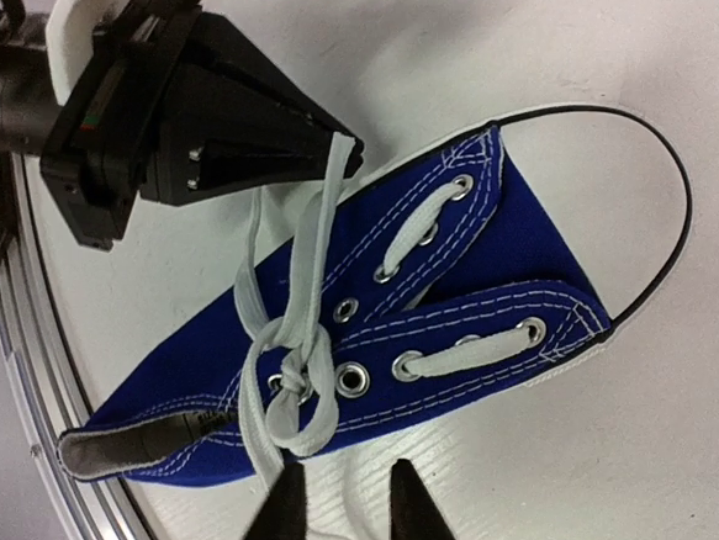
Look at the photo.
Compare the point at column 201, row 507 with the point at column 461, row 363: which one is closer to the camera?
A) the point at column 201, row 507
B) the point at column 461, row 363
B
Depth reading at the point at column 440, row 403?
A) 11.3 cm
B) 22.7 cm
A
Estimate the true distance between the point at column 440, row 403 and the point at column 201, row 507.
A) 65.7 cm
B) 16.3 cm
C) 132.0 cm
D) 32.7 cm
B
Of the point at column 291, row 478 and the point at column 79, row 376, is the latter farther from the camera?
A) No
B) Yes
B
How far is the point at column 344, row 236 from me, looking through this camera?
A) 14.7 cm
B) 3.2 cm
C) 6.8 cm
A
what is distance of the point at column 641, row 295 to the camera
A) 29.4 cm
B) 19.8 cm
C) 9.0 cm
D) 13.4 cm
D
